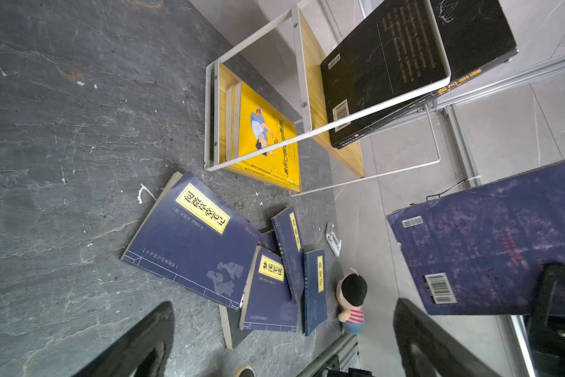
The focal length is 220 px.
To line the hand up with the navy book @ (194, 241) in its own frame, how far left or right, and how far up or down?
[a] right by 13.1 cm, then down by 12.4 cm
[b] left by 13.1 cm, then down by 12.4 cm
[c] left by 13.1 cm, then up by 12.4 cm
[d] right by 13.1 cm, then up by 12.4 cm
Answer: b
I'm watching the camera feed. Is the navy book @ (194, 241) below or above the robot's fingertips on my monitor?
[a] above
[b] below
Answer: a
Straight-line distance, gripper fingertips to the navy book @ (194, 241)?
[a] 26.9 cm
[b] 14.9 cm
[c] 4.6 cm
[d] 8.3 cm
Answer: a
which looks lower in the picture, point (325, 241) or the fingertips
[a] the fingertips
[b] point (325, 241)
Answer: a
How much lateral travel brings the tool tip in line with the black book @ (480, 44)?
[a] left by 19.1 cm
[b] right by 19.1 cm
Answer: b
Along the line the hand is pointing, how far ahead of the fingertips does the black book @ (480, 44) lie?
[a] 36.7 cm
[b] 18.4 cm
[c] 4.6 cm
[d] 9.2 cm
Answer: b
